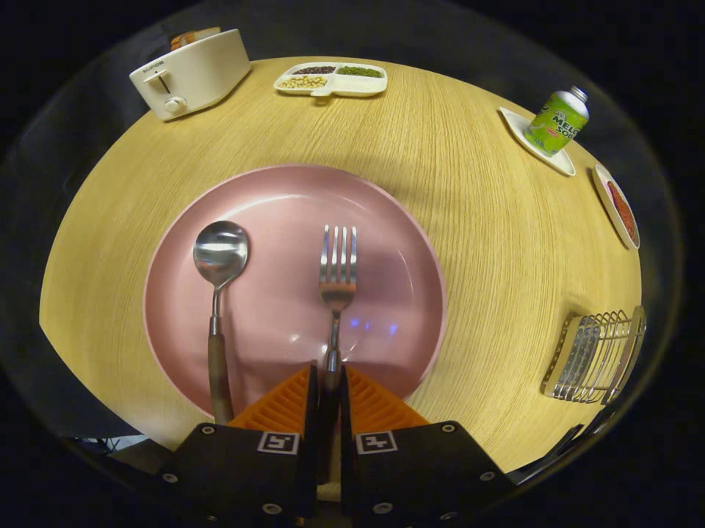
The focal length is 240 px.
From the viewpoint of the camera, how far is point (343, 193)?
0.179 meters

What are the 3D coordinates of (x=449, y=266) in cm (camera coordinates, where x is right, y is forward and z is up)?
(8.3, 19.3, -0.2)

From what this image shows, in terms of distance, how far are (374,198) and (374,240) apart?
1.41 inches

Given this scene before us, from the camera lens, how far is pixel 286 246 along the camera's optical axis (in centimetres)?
17.5

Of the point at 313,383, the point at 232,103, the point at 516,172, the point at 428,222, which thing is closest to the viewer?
the point at 313,383

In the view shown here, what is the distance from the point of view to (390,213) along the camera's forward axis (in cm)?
17.0

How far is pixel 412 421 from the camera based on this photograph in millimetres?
78

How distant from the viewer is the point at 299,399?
10.0cm

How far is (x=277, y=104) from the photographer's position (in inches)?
9.91

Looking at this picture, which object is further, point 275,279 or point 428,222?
point 428,222

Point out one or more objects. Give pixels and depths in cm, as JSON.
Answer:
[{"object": "fork", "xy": [337, 271], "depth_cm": 16.7}, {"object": "round wooden table", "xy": [477, 220], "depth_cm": 20.7}, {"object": "pink plate", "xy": [411, 242], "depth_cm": 16.7}]

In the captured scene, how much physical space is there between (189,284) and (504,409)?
0.314 meters

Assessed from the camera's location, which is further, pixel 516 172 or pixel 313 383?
pixel 516 172

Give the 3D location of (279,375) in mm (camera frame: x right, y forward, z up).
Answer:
(-49, 145, -89)

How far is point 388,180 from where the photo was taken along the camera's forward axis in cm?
21.5

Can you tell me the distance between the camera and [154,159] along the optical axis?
0.215 metres

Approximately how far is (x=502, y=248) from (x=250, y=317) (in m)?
0.231

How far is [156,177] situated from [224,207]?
6.41 inches
